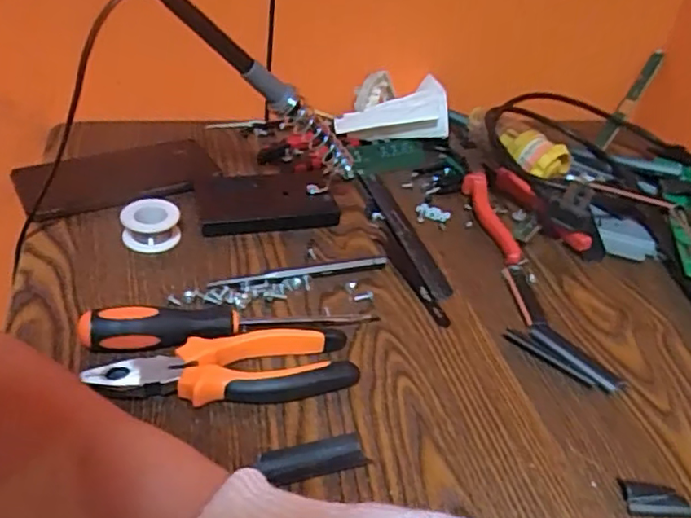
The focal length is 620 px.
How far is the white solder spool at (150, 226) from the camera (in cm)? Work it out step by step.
Opposite edges: (119, 219), (180, 219)
Actual size parallel to the image plane ≈ 4.8 cm
Size in the image = 180 − 119 = 61 px
Distance = focal length × actual size ÷ size in the image = 620 × 4.8 ÷ 61 = 48.8 cm
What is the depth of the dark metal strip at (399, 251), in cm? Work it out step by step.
Opposite edges: (357, 178), (450, 320)
Actual size parallel to the image plane ≈ 14.4 cm
Size in the image = √((450 − 357)² + (320 − 178)²) = 170 px
Distance = focal length × actual size ÷ size in the image = 620 × 14.4 ÷ 170 = 52.5 cm
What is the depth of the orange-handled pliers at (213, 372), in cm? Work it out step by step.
Opposite edges: (79, 374), (344, 343)
Actual size parallel to the image plane ≈ 16.3 cm
Size in the image = √((344 − 79)² + (374 − 343)²) = 267 px
Distance = focal length × actual size ÷ size in the image = 620 × 16.3 ÷ 267 = 37.9 cm
